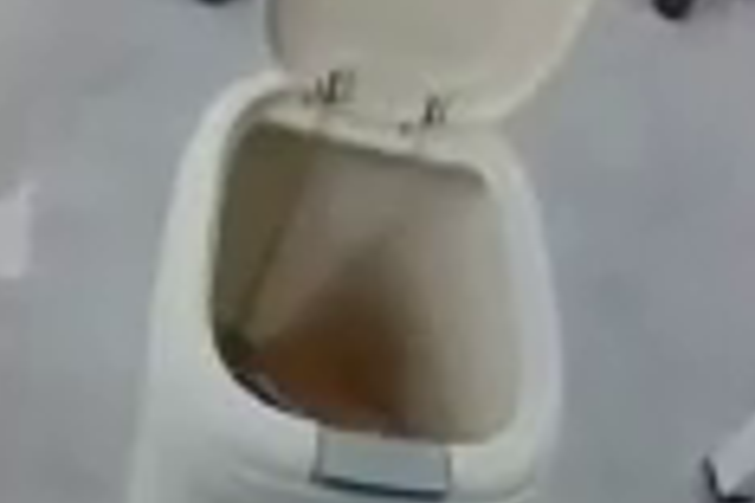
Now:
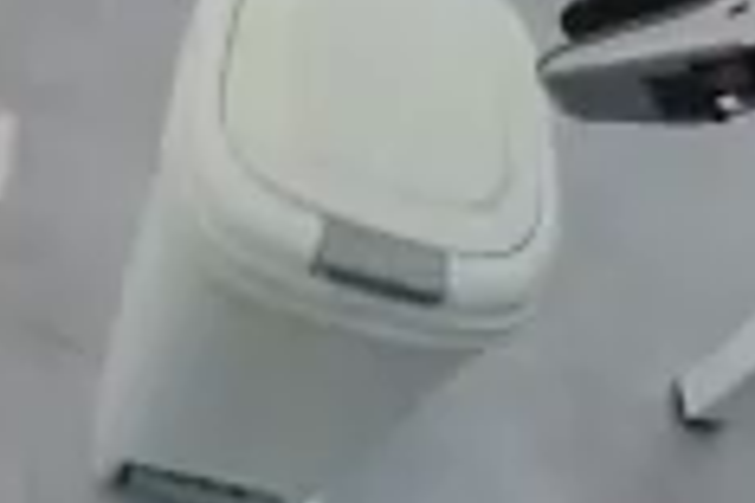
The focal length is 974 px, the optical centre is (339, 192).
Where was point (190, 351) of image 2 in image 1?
out of view
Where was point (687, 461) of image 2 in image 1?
out of view
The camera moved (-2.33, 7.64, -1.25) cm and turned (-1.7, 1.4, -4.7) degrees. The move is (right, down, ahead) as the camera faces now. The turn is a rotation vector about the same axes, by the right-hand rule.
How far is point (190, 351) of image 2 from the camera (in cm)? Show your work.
Match in image 1: out of view, so can't triangulate
Depth by eye ≈ 53.4 cm
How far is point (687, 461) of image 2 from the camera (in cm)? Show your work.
Match in image 1: out of view, so can't triangulate
Depth by eye ≈ 97.3 cm
